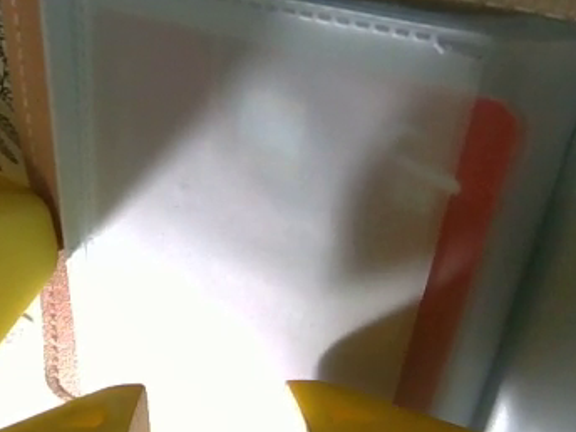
1. Say the depth of pixel (77, 54). Use mm. Tell me briefly.
95 millimeters or so.
2. In this picture, how far from the camera is pixel (101, 228) in mm? Tell me briefly.
It's about 110 millimeters away.
3. Report the depth value at pixel (390, 136). Use mm. Tell me briefly.
Depth: 76 millimeters.
